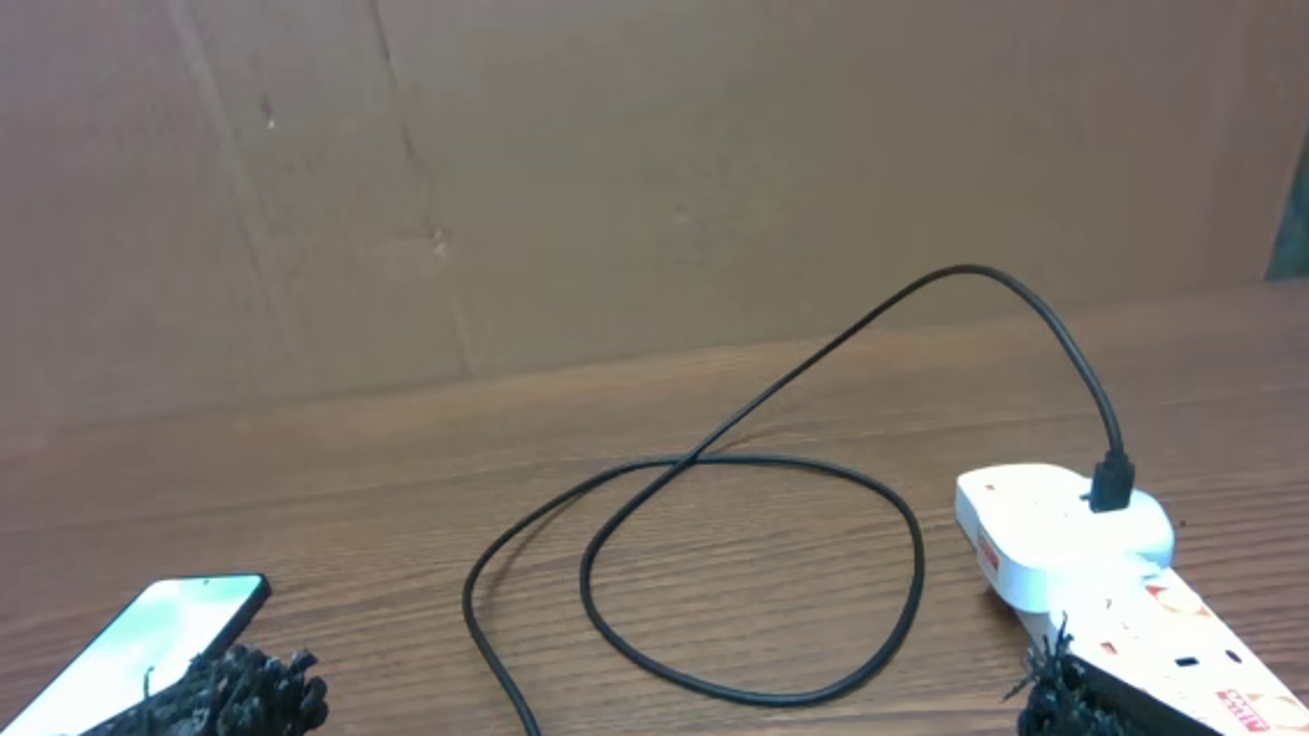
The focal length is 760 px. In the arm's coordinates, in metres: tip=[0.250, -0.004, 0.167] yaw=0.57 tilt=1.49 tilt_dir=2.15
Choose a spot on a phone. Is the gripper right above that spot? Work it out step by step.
Phone: at (189, 616)
Where the gripper would land: below the picture
Error right in the picture ≈ -0.281 m
Error up in the picture ≈ 0.229 m
Picture right, in the arm's axes = (cos(yaw), sin(yaw)) = (cos(0.57), sin(0.57)) = (0.842, 0.540)
Picture up, in the arm's axes = (-sin(yaw), cos(yaw)) = (-0.540, 0.842)
Move = error right · picture right + error up · picture up = -0.281 · (0.842, 0.540) + 0.229 · (-0.540, 0.842) = (-0.360, 0.041) m
Goal = tip + move = (0.250, -0.004) + (-0.360, 0.041) = (-0.110, 0.037) m
Distance to move = √((-0.360)² + 0.041²) = 0.362 m
Lined up (within 0.02 m)? 0.362 ≥ 0.02, so no
